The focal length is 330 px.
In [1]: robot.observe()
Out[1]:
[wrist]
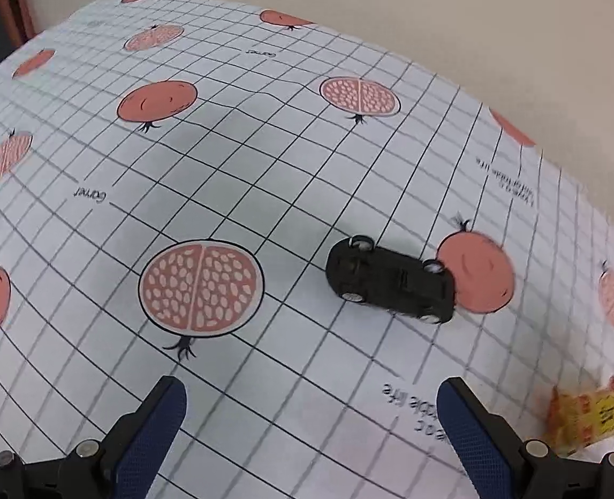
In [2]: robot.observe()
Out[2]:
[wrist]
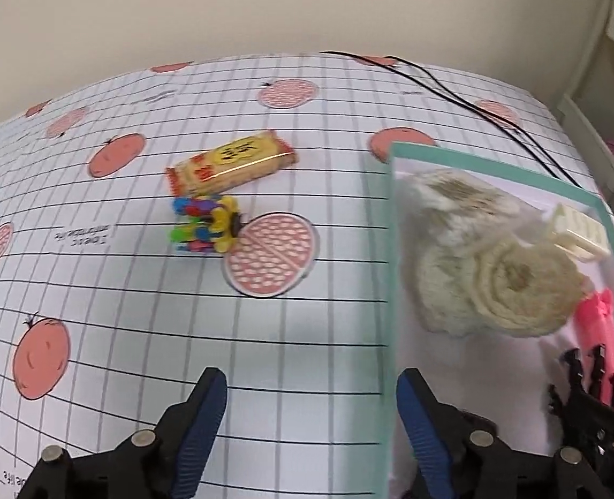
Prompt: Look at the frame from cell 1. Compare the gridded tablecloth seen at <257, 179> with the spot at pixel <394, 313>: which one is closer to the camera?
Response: the spot at pixel <394, 313>

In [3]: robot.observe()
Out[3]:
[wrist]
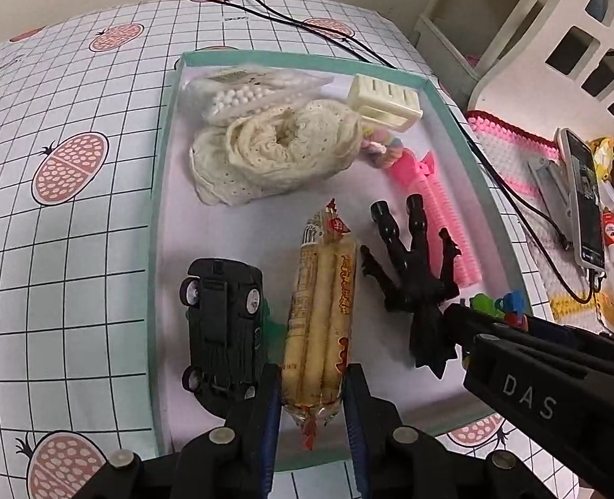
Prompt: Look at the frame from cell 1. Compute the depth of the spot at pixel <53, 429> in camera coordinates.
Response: 13.0 centimeters

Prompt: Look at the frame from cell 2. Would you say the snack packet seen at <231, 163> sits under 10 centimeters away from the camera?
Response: no

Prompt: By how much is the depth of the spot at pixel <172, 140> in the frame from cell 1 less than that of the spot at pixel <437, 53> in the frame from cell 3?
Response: 22.4 centimeters

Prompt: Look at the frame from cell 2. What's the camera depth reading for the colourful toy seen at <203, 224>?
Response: 20.6 centimeters

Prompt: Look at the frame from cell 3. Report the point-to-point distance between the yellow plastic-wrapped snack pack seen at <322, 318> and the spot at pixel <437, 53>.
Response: 53.6 centimeters

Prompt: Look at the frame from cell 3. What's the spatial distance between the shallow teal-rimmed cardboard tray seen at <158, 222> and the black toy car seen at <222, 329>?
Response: 8.2 centimeters

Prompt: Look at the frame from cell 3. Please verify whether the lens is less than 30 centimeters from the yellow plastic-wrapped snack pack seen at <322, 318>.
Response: yes

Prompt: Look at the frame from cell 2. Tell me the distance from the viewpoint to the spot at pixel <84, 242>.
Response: 24.0 centimeters

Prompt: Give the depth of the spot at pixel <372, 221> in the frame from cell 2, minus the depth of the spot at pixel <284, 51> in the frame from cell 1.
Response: -5.7 centimeters

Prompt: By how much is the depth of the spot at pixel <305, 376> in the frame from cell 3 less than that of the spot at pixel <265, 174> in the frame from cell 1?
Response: 11.3 centimeters

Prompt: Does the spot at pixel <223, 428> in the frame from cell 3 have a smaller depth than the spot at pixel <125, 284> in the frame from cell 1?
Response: yes

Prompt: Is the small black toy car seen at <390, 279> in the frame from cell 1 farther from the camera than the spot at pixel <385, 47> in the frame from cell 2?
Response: no

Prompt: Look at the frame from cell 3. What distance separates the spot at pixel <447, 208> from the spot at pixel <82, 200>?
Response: 25.3 centimeters

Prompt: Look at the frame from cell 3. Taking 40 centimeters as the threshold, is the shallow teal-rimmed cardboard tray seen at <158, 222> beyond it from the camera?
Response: no

